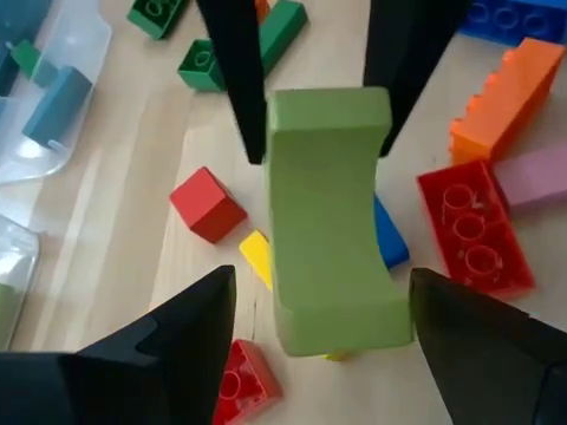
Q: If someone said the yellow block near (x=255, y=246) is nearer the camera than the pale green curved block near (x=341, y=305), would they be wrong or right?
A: Wrong
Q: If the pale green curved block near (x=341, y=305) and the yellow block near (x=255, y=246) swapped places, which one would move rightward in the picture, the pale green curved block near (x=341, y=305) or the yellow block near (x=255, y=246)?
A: The yellow block
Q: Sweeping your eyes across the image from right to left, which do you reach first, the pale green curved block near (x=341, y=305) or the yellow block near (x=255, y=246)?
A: The pale green curved block
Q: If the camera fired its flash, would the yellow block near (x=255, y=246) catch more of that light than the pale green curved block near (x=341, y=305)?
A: No
